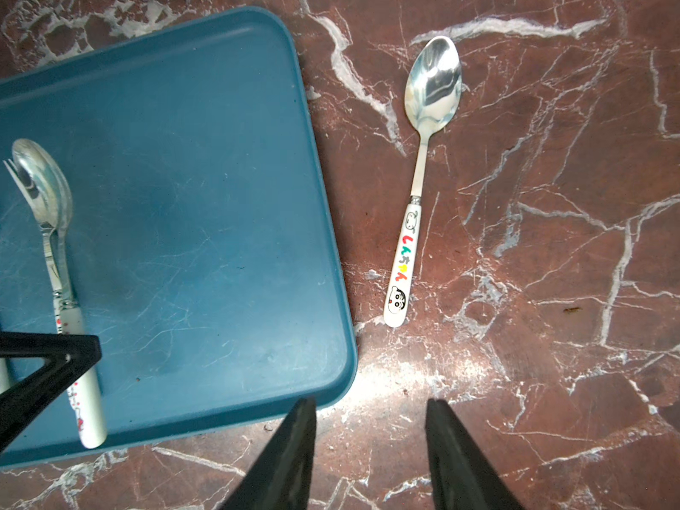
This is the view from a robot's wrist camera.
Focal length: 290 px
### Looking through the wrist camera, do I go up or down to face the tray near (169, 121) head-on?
up

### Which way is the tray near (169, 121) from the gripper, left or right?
left

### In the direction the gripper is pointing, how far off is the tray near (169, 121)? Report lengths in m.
0.168

